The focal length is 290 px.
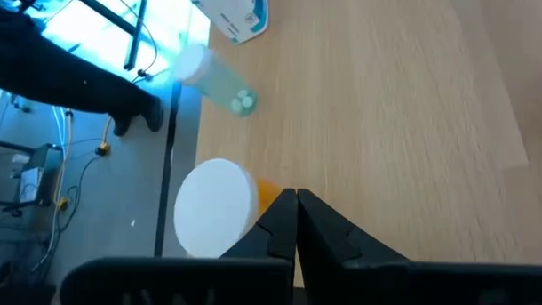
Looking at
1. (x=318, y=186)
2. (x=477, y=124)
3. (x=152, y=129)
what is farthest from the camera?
(x=152, y=129)

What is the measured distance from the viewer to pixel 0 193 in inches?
109.77

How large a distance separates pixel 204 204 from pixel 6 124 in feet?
15.71

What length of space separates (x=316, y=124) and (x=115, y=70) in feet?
9.06

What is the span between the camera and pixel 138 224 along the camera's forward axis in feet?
5.96

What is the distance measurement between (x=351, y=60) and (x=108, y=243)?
2.19m

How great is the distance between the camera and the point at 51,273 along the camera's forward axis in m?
2.19

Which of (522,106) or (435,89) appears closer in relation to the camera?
(435,89)

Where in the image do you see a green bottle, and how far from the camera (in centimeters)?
[219,79], 19.8 centimeters

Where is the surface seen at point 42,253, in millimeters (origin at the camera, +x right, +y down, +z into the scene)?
(-1838, 813, 2273)

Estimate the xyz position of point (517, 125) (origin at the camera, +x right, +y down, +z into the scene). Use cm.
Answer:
(21.7, -2.4, 25.2)

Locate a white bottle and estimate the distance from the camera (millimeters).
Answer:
[236, 8], 226 millimeters

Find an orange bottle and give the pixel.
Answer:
(216, 208)

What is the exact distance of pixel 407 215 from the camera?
0.15 meters

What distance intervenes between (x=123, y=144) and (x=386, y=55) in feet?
7.63

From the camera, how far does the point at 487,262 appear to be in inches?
4.89

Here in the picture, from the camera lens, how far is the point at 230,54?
25.7 cm

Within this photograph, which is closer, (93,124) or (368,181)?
(368,181)

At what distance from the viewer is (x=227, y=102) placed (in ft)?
0.71

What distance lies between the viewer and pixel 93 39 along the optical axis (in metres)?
2.82
